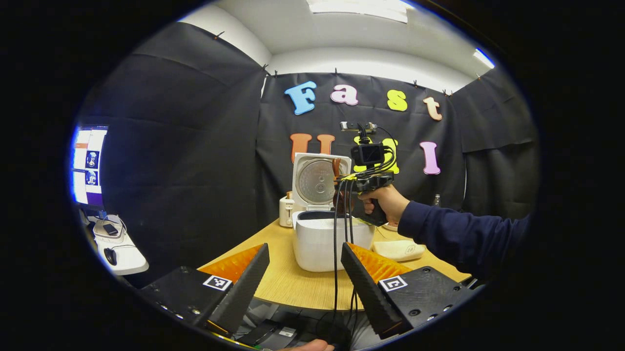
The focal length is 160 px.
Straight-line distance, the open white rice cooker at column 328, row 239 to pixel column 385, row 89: 132.3 cm.
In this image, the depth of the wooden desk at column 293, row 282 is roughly 30.9 cm.
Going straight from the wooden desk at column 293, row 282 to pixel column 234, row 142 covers 90.1 cm.
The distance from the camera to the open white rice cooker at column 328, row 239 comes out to 33.9 cm.
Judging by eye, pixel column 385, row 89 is 99.1 cm from the camera.
